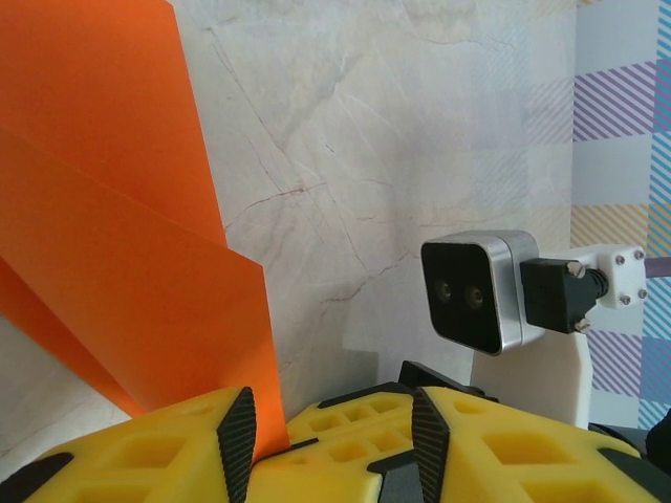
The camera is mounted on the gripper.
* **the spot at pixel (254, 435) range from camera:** 4 inches
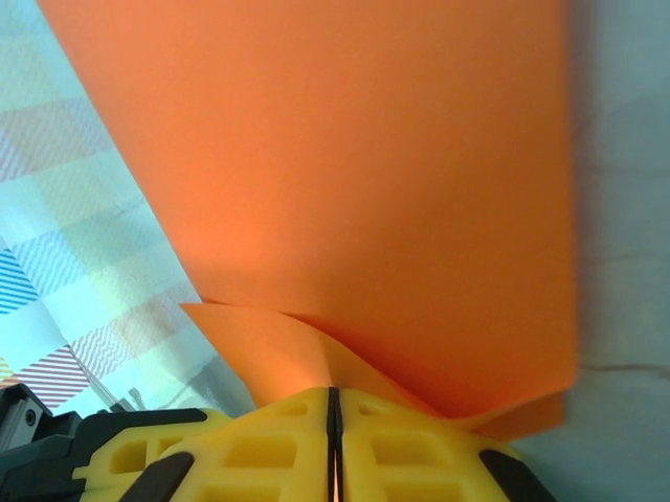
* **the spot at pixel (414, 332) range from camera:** 3 inches
